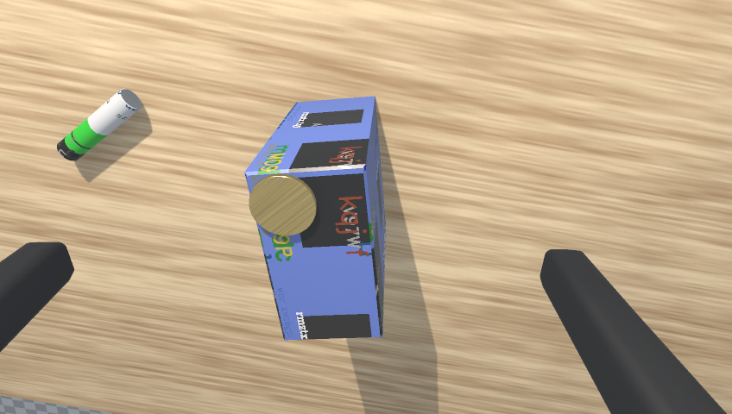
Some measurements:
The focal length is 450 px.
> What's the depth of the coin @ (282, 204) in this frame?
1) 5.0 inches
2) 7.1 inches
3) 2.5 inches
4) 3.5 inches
1) 5.0 inches
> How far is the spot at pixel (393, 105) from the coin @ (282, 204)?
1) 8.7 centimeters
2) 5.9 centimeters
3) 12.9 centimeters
1) 8.7 centimeters
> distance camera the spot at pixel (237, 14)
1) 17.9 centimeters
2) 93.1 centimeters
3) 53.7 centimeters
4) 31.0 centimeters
1) 17.9 centimeters
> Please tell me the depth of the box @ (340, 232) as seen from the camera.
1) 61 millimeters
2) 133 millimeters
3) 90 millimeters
2) 133 millimeters
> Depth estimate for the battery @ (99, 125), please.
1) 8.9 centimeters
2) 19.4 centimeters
2) 19.4 centimeters
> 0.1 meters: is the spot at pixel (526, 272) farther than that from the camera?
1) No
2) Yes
2) Yes
